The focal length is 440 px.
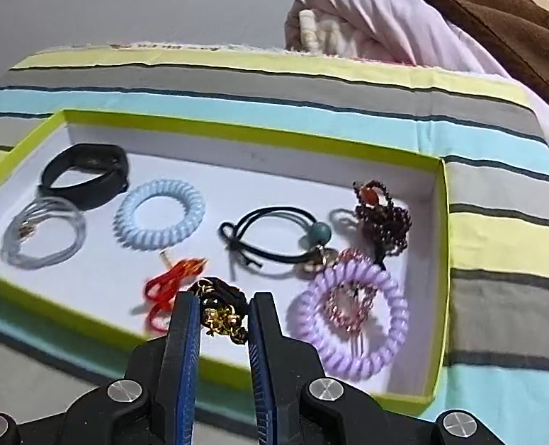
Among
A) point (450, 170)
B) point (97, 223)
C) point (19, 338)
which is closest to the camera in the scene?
point (19, 338)

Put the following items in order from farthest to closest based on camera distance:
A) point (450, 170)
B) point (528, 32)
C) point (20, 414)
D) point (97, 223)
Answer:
point (528, 32) → point (450, 170) → point (97, 223) → point (20, 414)

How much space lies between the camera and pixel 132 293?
0.718 ft

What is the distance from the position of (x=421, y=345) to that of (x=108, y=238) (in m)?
0.18

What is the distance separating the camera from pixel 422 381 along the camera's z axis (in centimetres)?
16.7

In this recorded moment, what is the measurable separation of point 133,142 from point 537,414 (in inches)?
11.98

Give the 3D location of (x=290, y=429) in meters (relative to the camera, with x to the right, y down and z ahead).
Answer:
(0.004, 0.037, 0.072)

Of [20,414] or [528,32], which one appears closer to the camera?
[20,414]

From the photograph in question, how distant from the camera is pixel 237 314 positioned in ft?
0.41

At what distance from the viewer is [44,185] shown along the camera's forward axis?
0.26 meters

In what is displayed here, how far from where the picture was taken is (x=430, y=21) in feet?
1.68

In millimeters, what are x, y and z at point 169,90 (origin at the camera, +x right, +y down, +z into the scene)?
(-94, -121, 377)

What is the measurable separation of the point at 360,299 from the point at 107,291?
132 millimetres

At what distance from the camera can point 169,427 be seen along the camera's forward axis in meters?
0.07

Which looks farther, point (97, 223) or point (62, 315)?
point (97, 223)

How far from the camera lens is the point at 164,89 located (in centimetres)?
37.7

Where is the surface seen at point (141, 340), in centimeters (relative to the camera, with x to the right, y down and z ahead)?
(-5.4, 5.0, 17.0)

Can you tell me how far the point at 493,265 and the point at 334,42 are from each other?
0.50 m

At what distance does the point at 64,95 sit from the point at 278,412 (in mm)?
406

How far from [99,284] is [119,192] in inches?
2.92

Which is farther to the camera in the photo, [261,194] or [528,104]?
[528,104]

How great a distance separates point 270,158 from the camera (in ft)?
0.92

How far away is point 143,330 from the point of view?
0.665 ft
